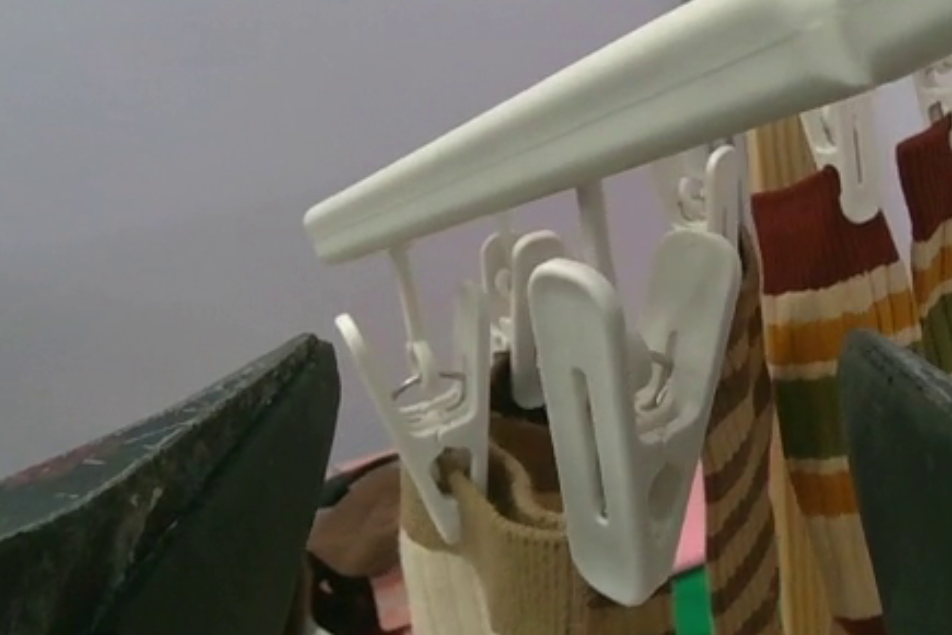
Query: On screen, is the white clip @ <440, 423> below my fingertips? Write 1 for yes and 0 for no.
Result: 1.
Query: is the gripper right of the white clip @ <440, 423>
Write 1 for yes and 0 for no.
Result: 1
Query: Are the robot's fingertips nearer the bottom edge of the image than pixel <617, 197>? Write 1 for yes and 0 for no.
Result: 1.
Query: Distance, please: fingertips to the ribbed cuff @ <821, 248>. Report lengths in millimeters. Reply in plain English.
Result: It measures 216 millimeters.
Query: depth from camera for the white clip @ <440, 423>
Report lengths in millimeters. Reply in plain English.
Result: That's 186 millimeters.
